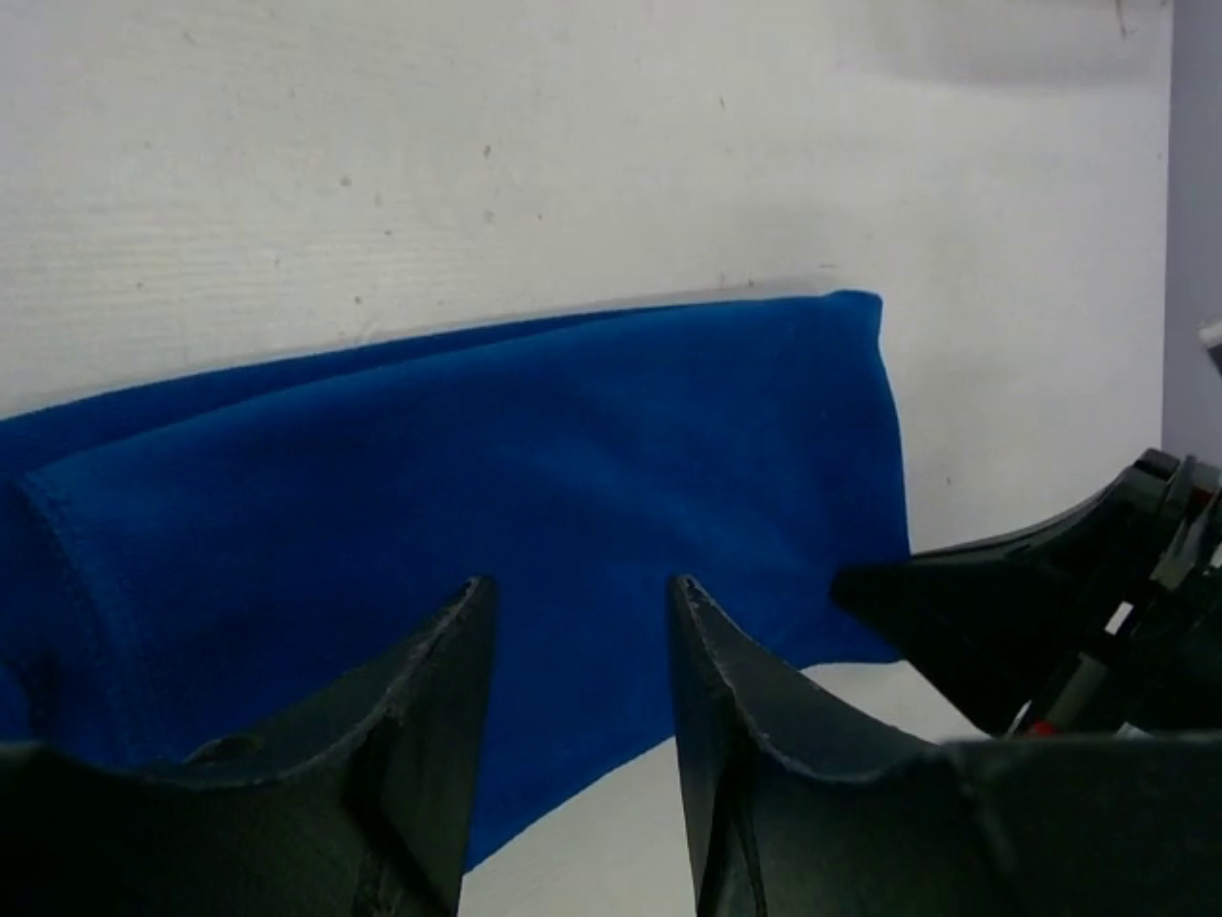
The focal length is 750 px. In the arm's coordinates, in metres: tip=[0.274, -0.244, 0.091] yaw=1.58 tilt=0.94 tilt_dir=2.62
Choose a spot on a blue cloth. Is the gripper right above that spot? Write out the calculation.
Blue cloth: pixel (226, 535)
Where the gripper would land: (438, 536)
Gap right in the picture: about -0.054 m
Gap up in the picture: about 0.005 m
Picture right, in the arm's axes = (cos(yaw), sin(yaw)) = (cos(1.58), sin(1.58)) = (-0.009, 1.000)
Picture up, in the arm's axes = (-sin(yaw), cos(yaw)) = (-1.000, -0.009)
Move = gap right * picture right + gap up * picture up = -0.054 * (-0.009, 1.000) + 0.005 * (-1.000, -0.009) = (-0.005, -0.054) m
Target = tip + move = (0.274, -0.244) + (-0.005, -0.054) = (0.269, -0.298) m
Distance to move = sqrt((-0.005)^2 + (-0.054)^2) = 0.054 m
Lined up (within 0.02 m)? 0.054 >= 0.02, so no
